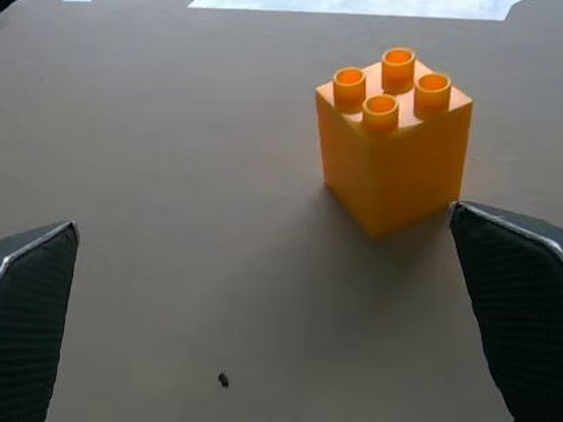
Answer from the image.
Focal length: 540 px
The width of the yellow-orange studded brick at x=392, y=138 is 53 millimeters.
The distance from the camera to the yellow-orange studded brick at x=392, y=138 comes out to 157 millimeters.
